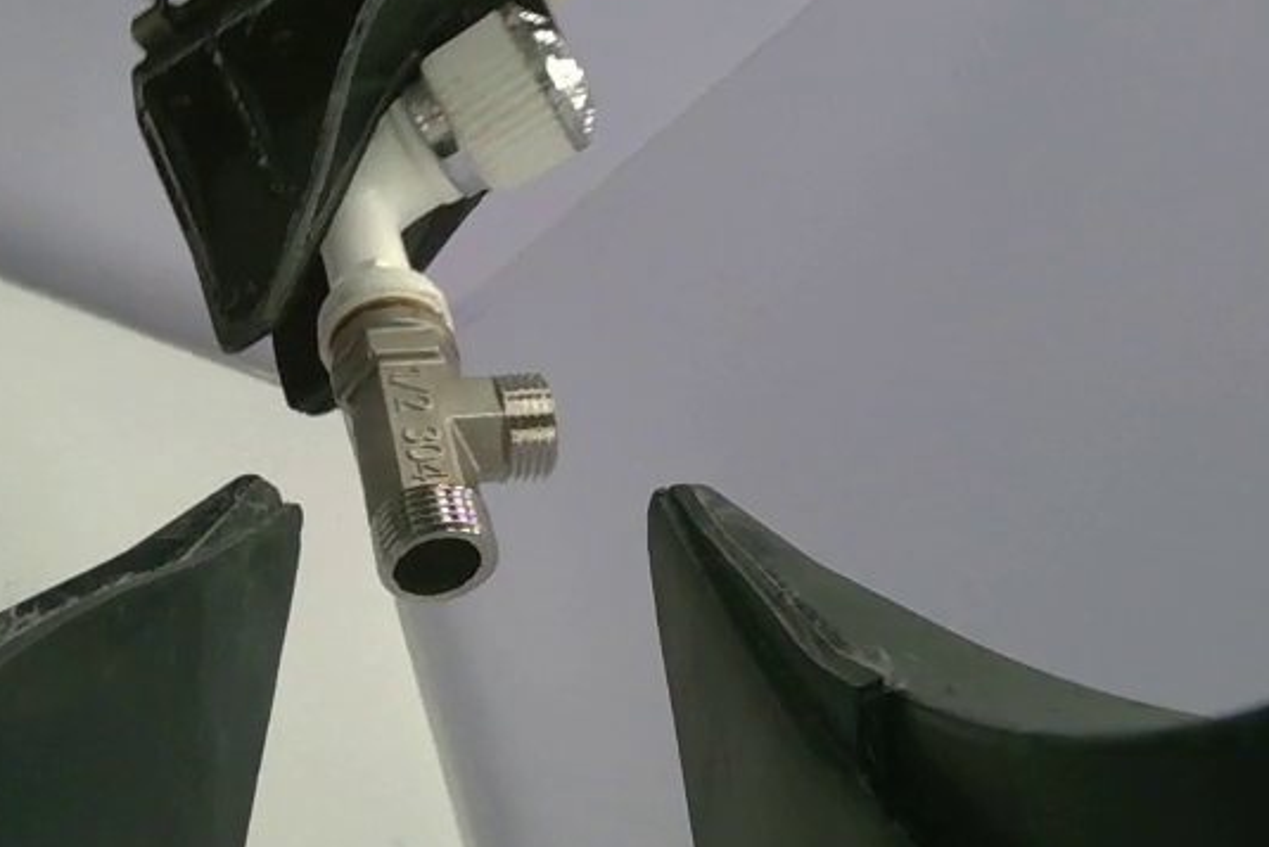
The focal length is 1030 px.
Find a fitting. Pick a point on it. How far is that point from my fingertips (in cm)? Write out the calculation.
Where the fingertips would meet: pixel (470, 501), depth ≈ 14.9 cm
Fitting: pixel (449, 432), depth ≈ 17.7 cm
Forward = object depth - fingertip depth = 17.7 - 14.9 = 2.8 cm
Right of the fingertips ≈ -0.4 cm
Down from the fingertips ≈ -0.8 cm
Straight-line distance = √(forward² + right² + down²) = √(2.8² + (-0.4)² + (-0.8)²) = 2.9 cm
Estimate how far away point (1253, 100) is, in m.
0.66
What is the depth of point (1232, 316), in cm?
63.0
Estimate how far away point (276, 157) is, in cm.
24.1
